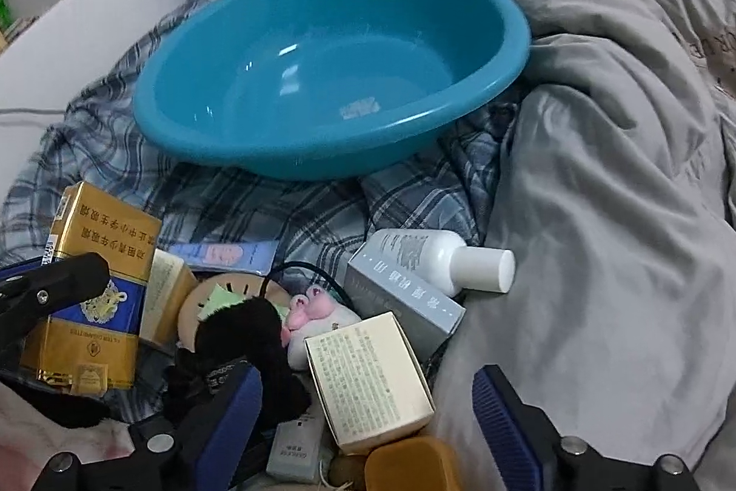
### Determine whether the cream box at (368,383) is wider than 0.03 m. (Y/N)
Y

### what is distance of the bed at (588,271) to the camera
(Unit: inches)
roughly 5.9 in

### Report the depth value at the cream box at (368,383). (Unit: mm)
roughly 149 mm

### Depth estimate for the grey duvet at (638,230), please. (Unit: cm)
roughly 15.0 cm

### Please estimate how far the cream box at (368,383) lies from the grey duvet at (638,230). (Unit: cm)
roughly 15.2 cm

